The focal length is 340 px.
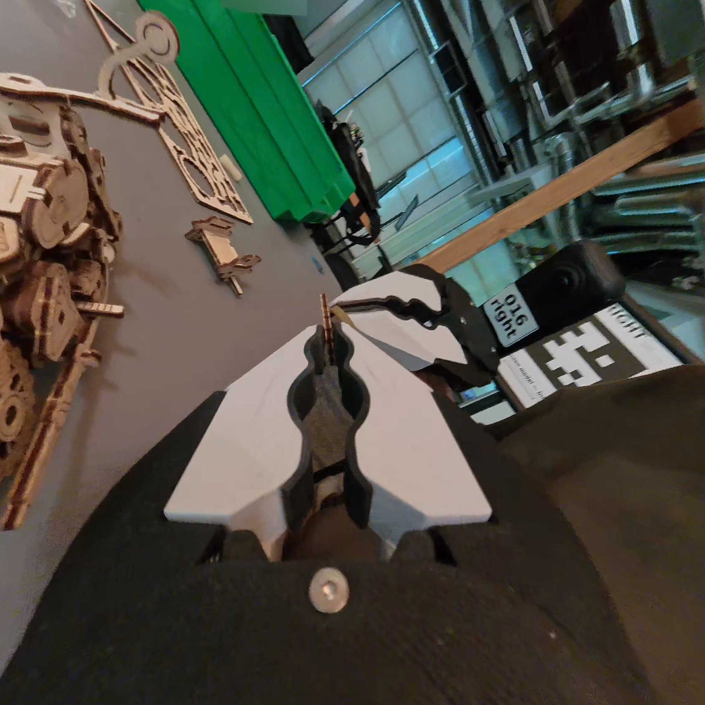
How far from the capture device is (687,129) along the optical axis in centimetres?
234.2

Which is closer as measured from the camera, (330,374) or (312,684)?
(312,684)

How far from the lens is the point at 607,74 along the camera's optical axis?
129.20 inches

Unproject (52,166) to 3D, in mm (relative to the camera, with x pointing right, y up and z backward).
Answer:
(-75, 46, -81)

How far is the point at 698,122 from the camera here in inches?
91.26

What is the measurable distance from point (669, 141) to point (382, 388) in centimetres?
336.8

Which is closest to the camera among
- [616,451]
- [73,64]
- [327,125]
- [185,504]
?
[185,504]

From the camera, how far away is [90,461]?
9.9 centimetres

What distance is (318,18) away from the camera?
4.803 m

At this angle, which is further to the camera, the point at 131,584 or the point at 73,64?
the point at 73,64

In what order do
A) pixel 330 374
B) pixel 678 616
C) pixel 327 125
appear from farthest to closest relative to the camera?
pixel 327 125 > pixel 330 374 > pixel 678 616

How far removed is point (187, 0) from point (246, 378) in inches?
18.13

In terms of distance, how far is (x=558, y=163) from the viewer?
3494 mm

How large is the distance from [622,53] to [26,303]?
130.54 inches

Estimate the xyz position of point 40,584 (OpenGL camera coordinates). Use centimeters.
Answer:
(-7.6, -5.6, -7.6)

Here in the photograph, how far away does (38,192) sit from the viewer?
0.248 ft

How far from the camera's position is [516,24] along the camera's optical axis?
139.66 inches

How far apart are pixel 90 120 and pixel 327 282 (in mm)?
362

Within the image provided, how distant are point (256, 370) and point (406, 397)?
4.5 centimetres

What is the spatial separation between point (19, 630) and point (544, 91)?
510.1cm

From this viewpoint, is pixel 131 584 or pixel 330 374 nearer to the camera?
pixel 131 584

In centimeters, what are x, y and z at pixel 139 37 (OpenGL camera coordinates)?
(-5.1, 7.4, -7.9)

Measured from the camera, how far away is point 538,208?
257.9 cm
